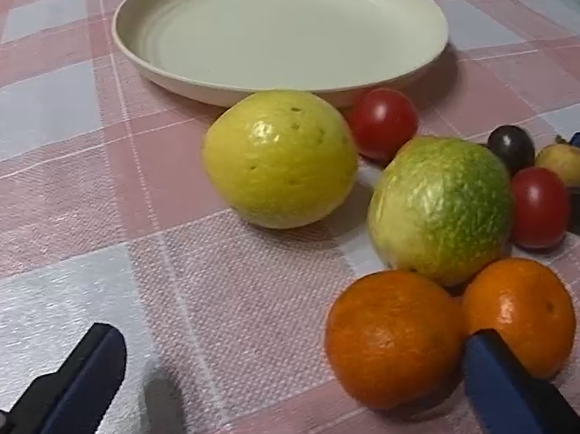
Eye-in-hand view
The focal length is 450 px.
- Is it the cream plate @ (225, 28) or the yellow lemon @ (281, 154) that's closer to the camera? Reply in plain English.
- Between the cream plate @ (225, 28) and the yellow lemon @ (281, 154), the one more in the foreground is the yellow lemon.
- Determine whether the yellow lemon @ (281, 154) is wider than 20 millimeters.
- Yes.
